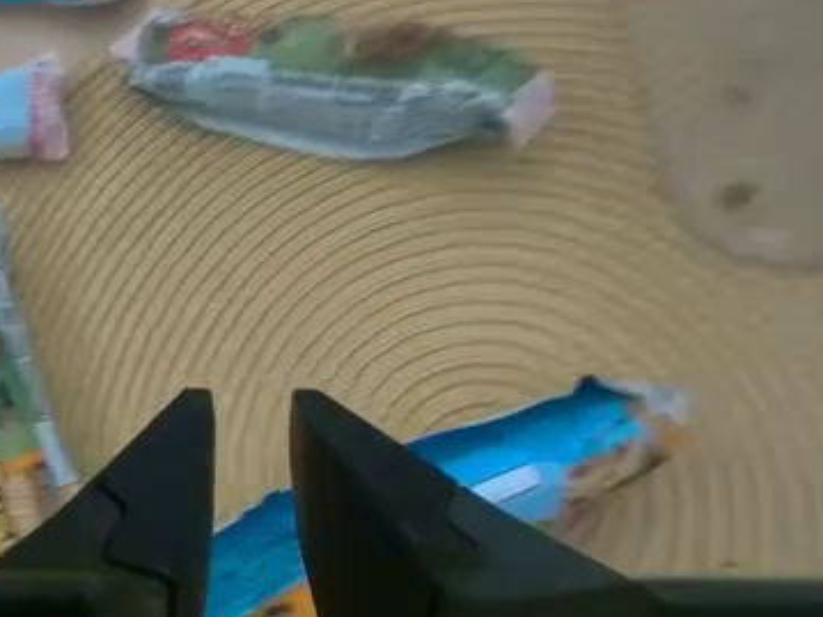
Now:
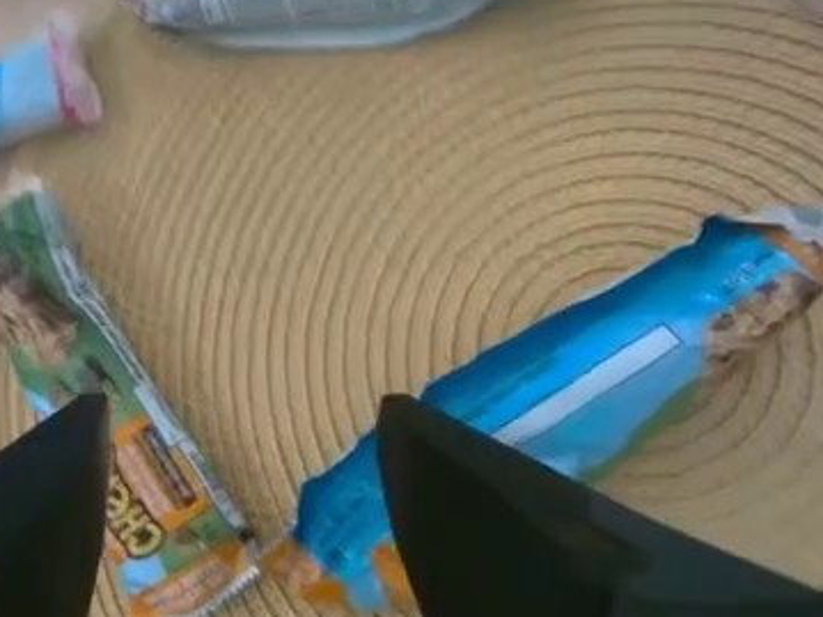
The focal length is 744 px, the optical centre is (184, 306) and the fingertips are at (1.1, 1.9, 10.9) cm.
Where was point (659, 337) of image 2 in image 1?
[527, 473]
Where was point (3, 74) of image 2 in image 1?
out of view
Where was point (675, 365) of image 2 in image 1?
[535, 501]
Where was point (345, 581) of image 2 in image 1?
out of view
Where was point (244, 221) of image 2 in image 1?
[177, 285]
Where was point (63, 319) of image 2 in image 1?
out of view
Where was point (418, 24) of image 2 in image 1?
[372, 149]
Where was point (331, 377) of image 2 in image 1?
[228, 449]
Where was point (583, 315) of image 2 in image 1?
[467, 438]
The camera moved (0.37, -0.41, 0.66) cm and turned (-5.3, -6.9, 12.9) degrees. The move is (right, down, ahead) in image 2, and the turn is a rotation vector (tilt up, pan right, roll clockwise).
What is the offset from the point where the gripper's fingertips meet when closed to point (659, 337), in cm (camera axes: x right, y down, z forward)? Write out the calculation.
In image 1: (527, 473)
Lens distortion: small
Corrected for the turn = (527, 473) rotated by (5.3, 6.9, -12.9) degrees = (660, 316)
Shift in y = 316 - 337 = -21 px
Pixels from centre = 316 - 306 = 10 px
Depth = (focal length · move down - pixels from centre · move ahead) / shift = (744 · (-0.41) - 10 · 0.66) / (-21) = (-305.04 - 6.6) / (-21) = -311.64 / (-21) = 14.8 cm
Right of the camera = (x - centre x) · depth / focal length = (659 - 184) · 14.8 / 744 = 9.4 cm
Down from the camera = (y - centre y) · depth / focal length = (337 - 306) · 14.8 / 744 = 0.6 cm
Offset = (right, down, depth) - fingertips = (9.4, 0.6, 14.8) - (1.1, 1.9, 10.9) = (8.3, -1.3, 3.9) cm
Would the fingertips close on that exact spot? no
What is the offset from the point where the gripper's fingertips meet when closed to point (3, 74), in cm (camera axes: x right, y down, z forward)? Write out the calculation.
In image 1: out of view, so can't triangulate
Depth by eye ≈ 23.4 cm
Right of the camera = (x - centre x) · depth / focal length = (3 - 184) · 23.4 / 744 = -5.7 cm
Down from the camera = (y - centre y) · depth / focal length = (74 - 306) · 23.4 / 744 = -7.3 cm
Offset = (right, down, depth) - fingertips = (-5.7, -7.3, 23.4) - (1.1, 1.9, 10.9) = (-6.8, -9.2, 12.5) cm
Would the fingertips close on that exact spot? no
